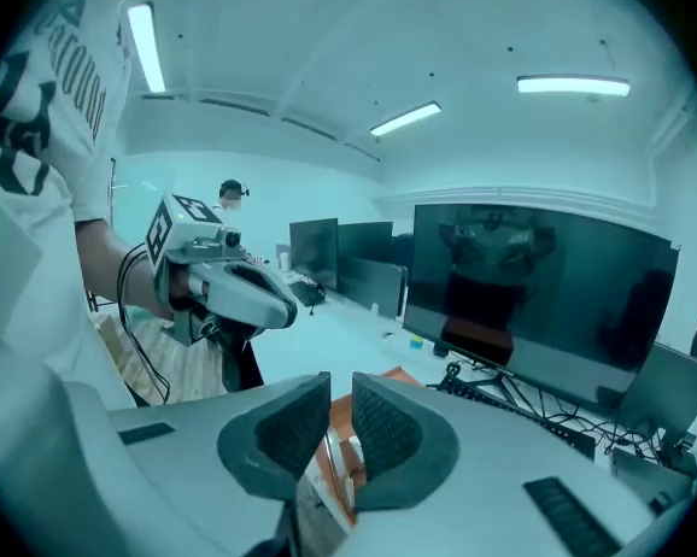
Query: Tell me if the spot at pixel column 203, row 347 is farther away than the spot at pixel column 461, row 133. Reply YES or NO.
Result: NO
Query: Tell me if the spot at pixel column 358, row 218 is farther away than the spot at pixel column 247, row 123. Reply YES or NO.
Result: YES
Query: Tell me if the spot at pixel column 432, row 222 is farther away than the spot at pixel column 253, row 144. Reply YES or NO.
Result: NO
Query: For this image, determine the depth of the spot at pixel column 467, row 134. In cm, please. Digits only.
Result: 254
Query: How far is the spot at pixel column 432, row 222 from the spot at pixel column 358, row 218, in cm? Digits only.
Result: 383
